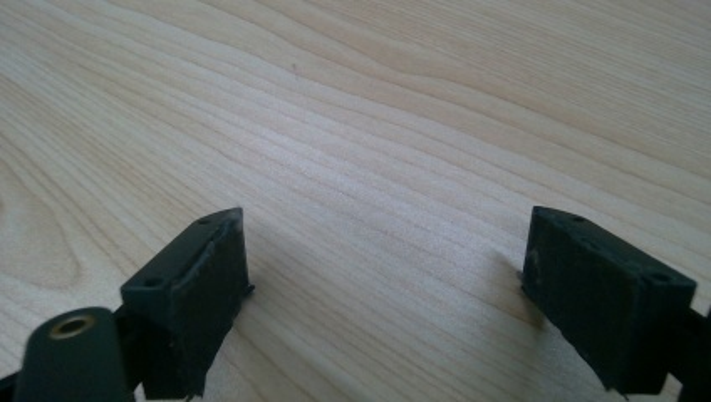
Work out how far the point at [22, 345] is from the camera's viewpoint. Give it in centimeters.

9.9

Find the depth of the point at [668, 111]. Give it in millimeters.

147

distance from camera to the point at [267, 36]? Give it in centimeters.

16.3

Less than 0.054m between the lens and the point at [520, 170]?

no

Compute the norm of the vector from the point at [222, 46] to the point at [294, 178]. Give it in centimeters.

7.7

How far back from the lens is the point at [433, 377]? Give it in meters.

0.099

